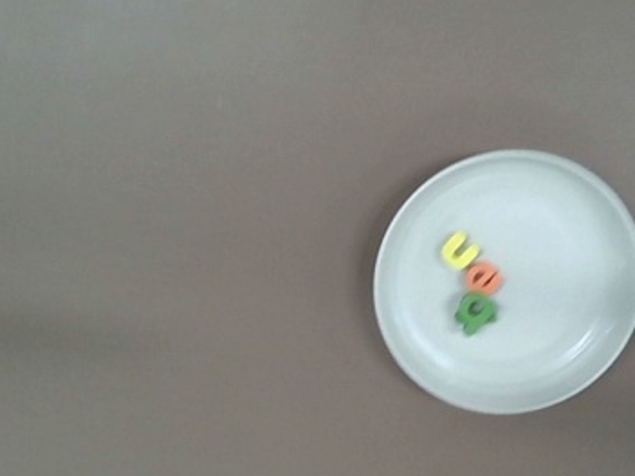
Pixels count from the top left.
### Need depth of the surface at (388, 31) from the camera. Answer in a sentence.
The camera is 50 centimetres from the surface at (388, 31).

### Need depth of the surface at (504, 323) from the camera. Answer in a sentence.
The camera is 52 centimetres from the surface at (504, 323).

### Need depth of the surface at (163, 437) from the camera. Answer in a sentence.
The camera is 58 centimetres from the surface at (163, 437).

### Need depth of the surface at (107, 233) from the camera. Answer in a sentence.
The camera is 55 centimetres from the surface at (107, 233).

### Need depth of the surface at (576, 392) from the camera. Answer in a sentence.
The camera is 52 centimetres from the surface at (576, 392).

### Need depth of the surface at (500, 430) from the camera. Answer in a sentence.
The camera is 54 centimetres from the surface at (500, 430).

### Report the depth value at the surface at (242, 363). Tell me briefly.
Maybe 56 centimetres.

